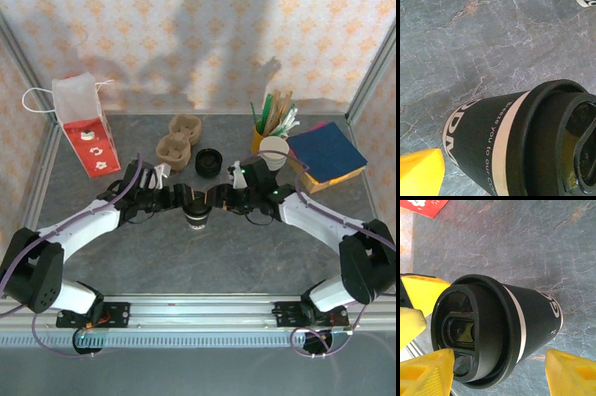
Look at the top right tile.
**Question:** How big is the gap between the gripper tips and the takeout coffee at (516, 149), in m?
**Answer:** 0.007m.

